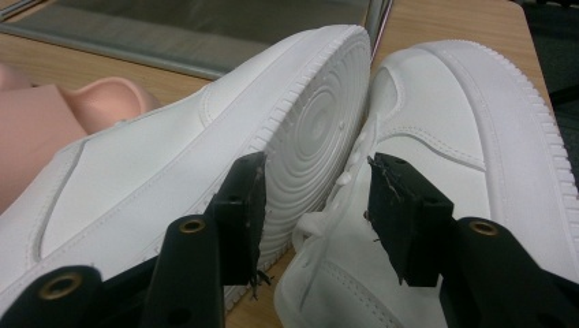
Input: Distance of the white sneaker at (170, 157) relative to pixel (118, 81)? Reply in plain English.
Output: Around 0.152 meters, point to point.
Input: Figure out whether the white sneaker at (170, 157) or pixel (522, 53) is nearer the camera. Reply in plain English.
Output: The white sneaker at (170, 157), I think.
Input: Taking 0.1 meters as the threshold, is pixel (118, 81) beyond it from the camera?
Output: yes
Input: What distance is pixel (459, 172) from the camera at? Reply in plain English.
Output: The depth is 0.117 meters.
